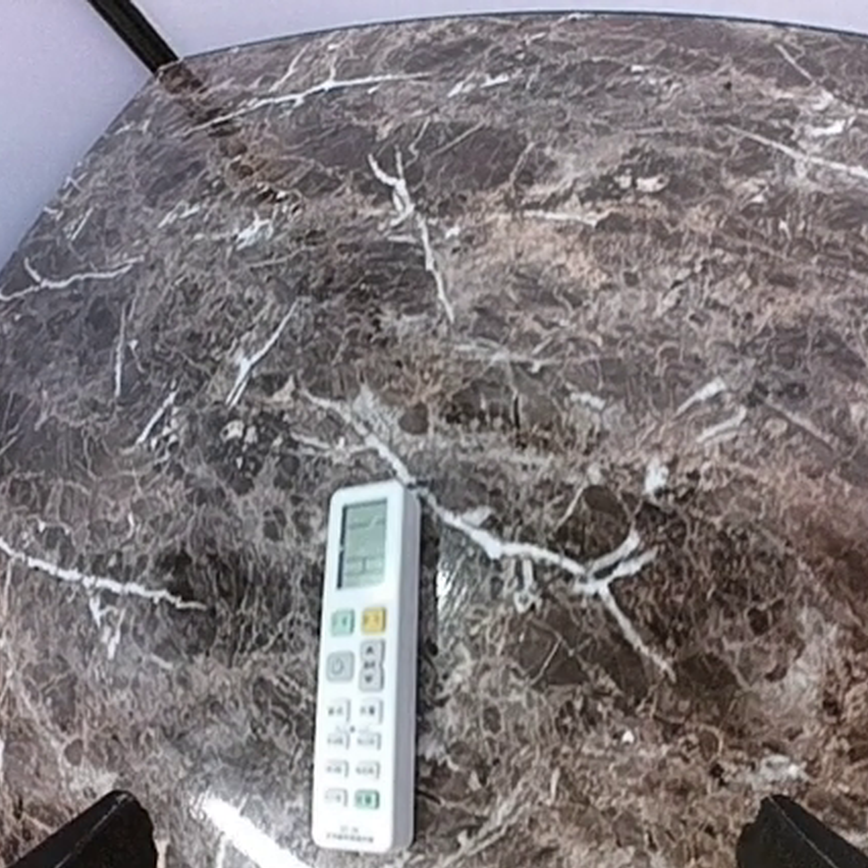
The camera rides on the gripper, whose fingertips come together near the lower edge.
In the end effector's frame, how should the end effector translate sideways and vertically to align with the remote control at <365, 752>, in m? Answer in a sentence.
To line the gripper up with the remote control at <365, 752> in its own frame, it should move 0.031 m to the left and 0.107 m down.
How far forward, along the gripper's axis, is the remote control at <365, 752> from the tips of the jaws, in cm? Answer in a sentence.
The fingertips would draw level with the remote control at <365, 752> after a forward move of 11.9 cm.
